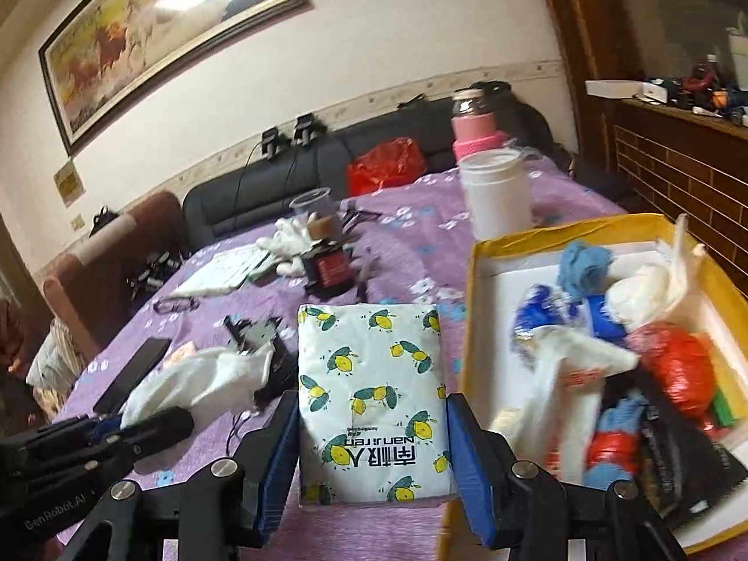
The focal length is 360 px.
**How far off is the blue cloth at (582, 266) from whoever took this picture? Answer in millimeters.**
262 mm

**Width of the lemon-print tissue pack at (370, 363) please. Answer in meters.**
0.049 m

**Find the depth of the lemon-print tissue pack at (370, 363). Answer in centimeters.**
11.8 cm

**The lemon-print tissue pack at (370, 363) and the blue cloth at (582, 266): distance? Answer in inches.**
9.3 in

